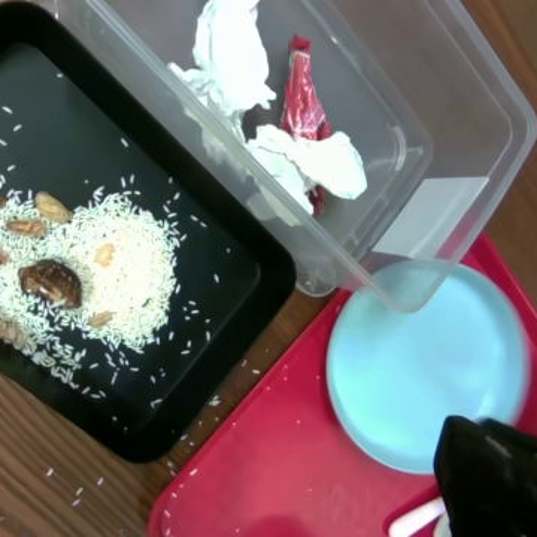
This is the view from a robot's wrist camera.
Relative to where the hand is now, is the plate at x=428, y=364 left or right? Answer: right
the depth at the black tray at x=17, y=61? Answer: approximately 321 mm
How far ahead along the tool axis is the plate at x=428, y=364 from the TCP? Answer: approximately 300 mm
Do the fingers need to come up or go down in the wrist cam's view to aim at the black tray? Answer: up
